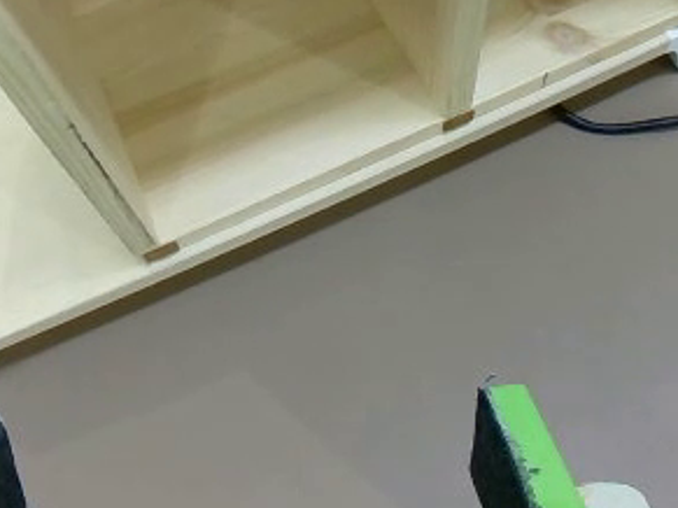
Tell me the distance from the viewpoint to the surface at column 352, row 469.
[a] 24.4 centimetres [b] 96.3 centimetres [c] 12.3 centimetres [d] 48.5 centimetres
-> d
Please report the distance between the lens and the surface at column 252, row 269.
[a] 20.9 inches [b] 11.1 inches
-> a
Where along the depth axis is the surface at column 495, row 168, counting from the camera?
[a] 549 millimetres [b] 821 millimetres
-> a
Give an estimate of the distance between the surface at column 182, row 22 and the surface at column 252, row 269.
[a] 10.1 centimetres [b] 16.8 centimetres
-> b
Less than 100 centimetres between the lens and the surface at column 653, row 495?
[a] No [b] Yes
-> b
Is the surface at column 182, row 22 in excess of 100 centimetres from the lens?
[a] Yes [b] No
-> b
